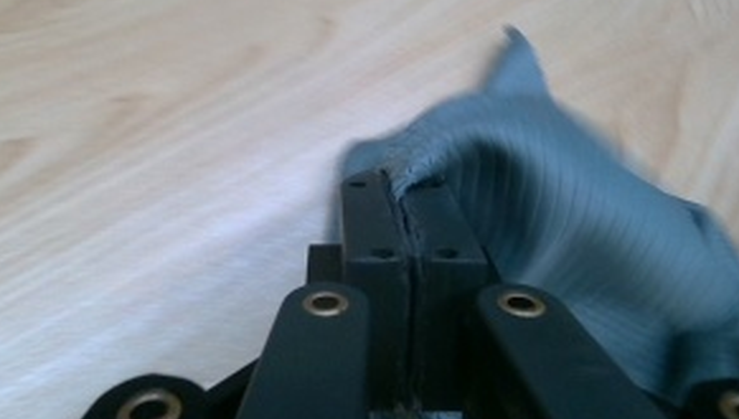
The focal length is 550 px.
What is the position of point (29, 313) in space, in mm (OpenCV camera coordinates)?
(-88, 27, 138)

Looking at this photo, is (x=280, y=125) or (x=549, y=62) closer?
(x=280, y=125)

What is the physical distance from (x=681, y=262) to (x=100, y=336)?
15.4 centimetres

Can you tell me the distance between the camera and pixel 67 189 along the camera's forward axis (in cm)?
15.7

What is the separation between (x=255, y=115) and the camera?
0.185 metres

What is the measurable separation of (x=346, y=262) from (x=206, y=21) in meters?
0.154

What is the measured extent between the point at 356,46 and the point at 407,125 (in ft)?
0.140

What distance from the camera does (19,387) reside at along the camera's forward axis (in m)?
0.129

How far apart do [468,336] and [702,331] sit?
104mm

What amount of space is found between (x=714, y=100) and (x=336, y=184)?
0.558 feet

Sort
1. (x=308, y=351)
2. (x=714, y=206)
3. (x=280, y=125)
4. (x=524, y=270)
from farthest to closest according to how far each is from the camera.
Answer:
(x=714, y=206) > (x=280, y=125) > (x=524, y=270) > (x=308, y=351)

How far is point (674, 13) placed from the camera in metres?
0.264

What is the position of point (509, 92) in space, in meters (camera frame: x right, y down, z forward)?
(0.053, -0.044, 0.210)

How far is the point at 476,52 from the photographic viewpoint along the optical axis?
0.732ft

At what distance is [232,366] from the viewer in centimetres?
14.2

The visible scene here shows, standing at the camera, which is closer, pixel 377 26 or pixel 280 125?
pixel 280 125

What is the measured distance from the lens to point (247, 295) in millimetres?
152

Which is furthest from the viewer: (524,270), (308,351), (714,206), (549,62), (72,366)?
(549,62)

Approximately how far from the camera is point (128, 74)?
183 millimetres

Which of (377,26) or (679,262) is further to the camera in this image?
(377,26)

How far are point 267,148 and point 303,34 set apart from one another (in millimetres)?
57

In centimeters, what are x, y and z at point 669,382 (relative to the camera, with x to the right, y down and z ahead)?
(7.8, 4.5, 15.0)

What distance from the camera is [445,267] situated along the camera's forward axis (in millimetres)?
83
